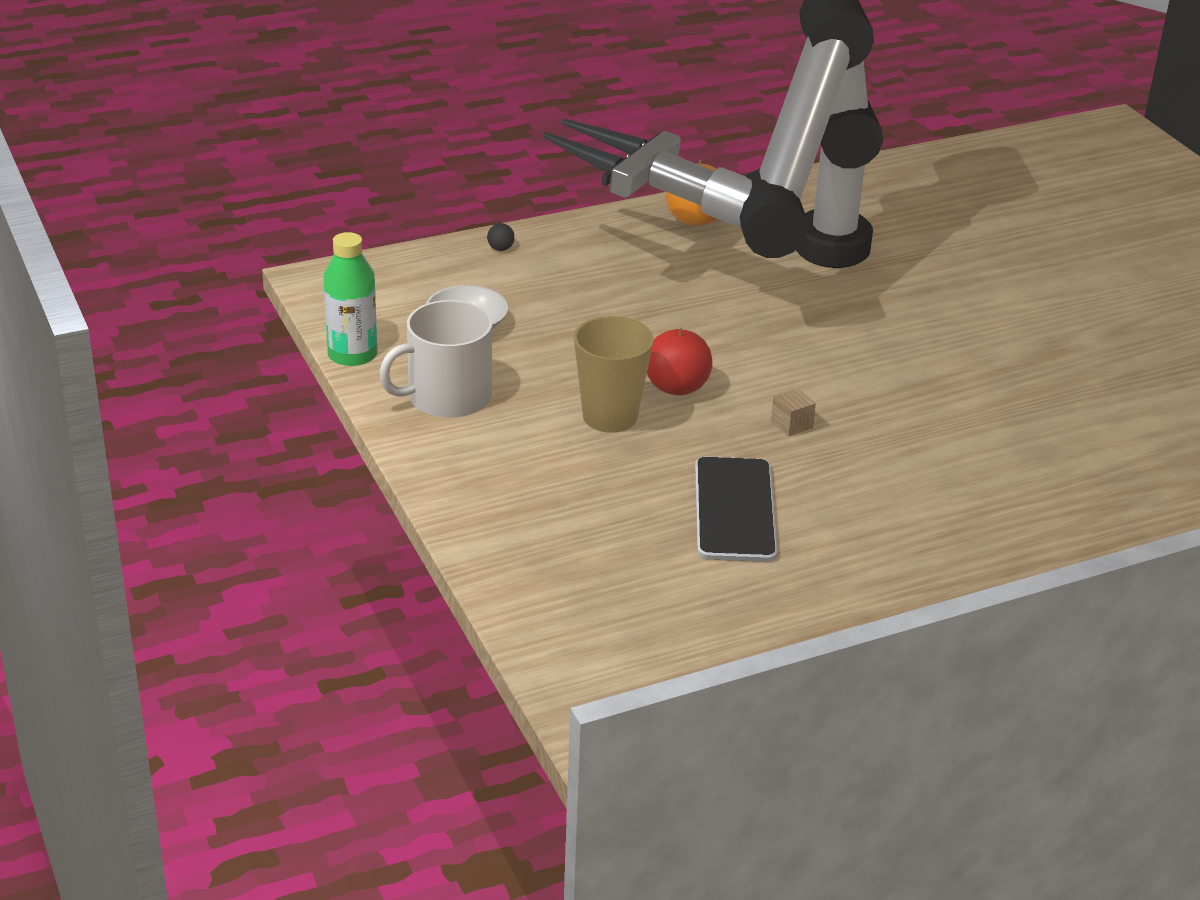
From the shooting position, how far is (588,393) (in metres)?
2.037

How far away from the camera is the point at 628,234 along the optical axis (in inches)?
93.99

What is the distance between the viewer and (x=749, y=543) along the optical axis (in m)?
1.908

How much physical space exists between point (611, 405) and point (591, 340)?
7.4 cm

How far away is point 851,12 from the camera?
2155 mm

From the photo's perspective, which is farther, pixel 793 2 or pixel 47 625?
pixel 793 2

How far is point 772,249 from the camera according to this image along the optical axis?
83.79 inches

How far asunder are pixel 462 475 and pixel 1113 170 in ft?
3.430

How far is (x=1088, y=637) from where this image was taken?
1771 millimetres

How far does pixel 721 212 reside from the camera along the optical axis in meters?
2.146

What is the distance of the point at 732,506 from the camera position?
1.954 m

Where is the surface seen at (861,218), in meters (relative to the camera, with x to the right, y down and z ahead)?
(0.308, -0.273, 2.366)

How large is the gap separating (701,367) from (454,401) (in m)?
0.258

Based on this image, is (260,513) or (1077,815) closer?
(1077,815)

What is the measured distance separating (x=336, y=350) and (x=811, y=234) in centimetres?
58.0

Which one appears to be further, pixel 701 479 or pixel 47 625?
pixel 701 479

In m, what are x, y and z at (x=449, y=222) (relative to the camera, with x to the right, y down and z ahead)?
(-0.282, -0.427, 3.763)
